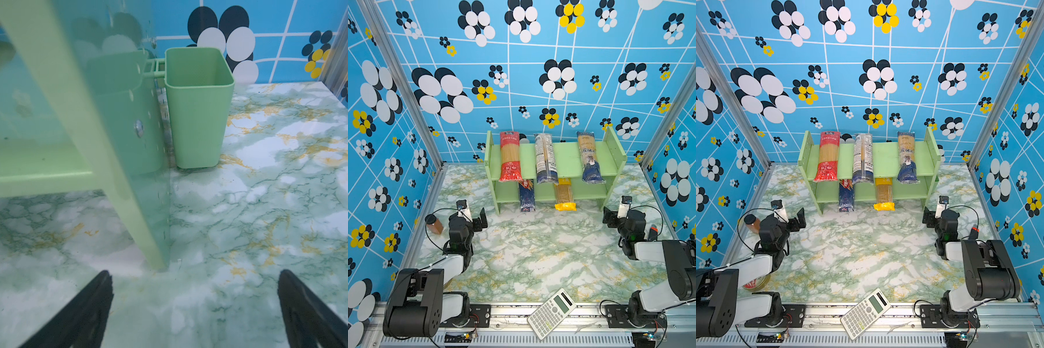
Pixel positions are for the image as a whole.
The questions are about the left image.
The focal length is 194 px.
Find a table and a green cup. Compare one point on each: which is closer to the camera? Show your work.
Table: pixel (292, 211), depth ≈ 20.5 cm
Green cup: pixel (197, 105), depth ≈ 17.2 cm
Compare the depths: 17.2 < 20.5
Answer: green cup
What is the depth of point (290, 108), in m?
0.329
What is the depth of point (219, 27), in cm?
35.6
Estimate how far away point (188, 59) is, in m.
0.223
